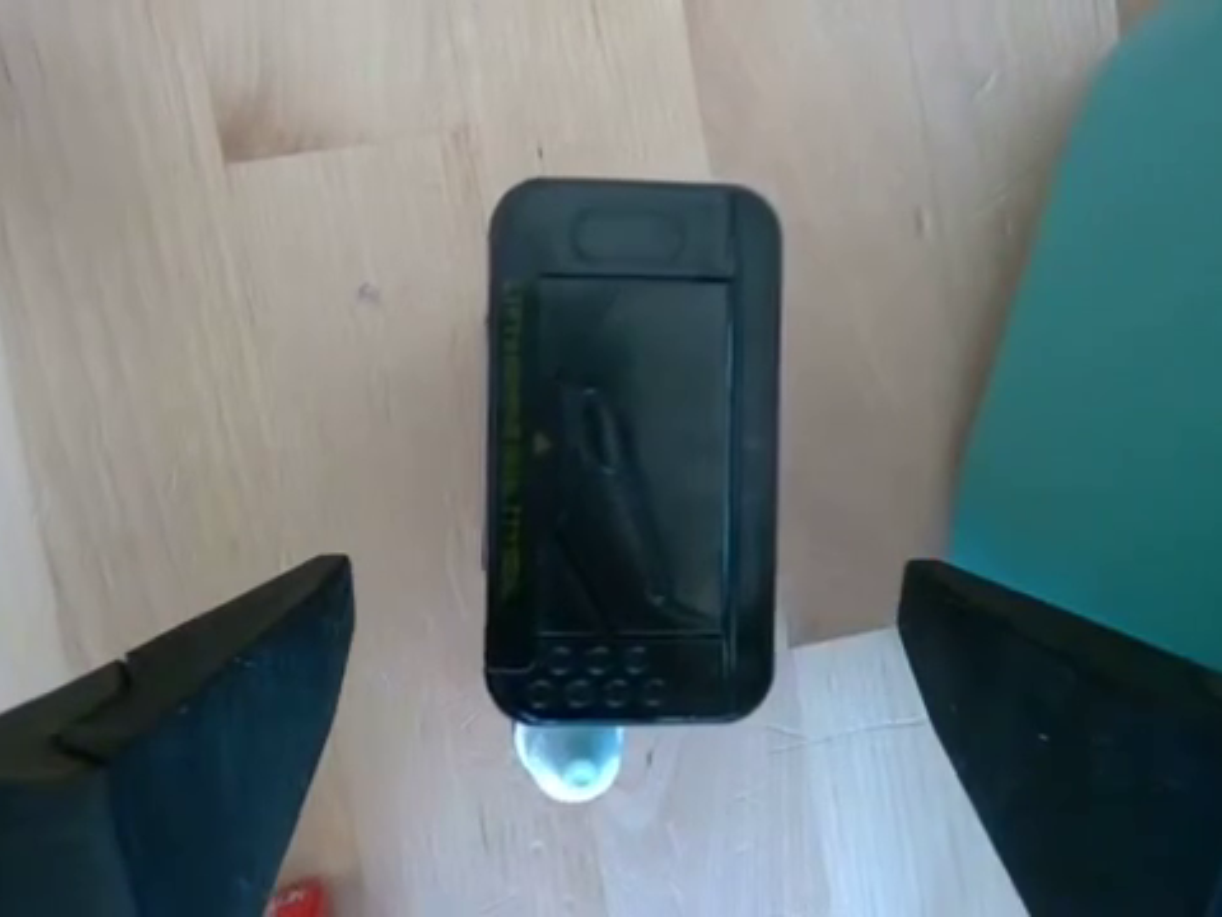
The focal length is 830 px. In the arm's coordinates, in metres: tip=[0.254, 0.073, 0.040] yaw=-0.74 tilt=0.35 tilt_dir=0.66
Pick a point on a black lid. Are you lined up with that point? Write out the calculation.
Black lid: pixel (635, 447)
Going straight down, the gripper lands at: (638, 594)
Error right in the image ≈ -0.005 m
Error up in the image ≈ 0.020 m
Image right, in the arm's axes = (cos(yaw), sin(yaw)) = (cos(-0.74), sin(-0.74)) = (0.738, -0.674)
Image up, in the arm's axes = (-sin(yaw), cos(yaw)) = (0.674, 0.738)
Move = error right × image right + error up × image up = -0.005 × (0.738, -0.674) + 0.020 × (0.674, 0.738) = (0.010, 0.018) m
Target = tip + move = (0.254, 0.073) + (0.010, 0.018) = (0.264, 0.091) m
Distance to move = √(0.010² + 0.018²) = 0.021 m
Lined up (within 0.02 m)? 0.021 ≥ 0.02, so no
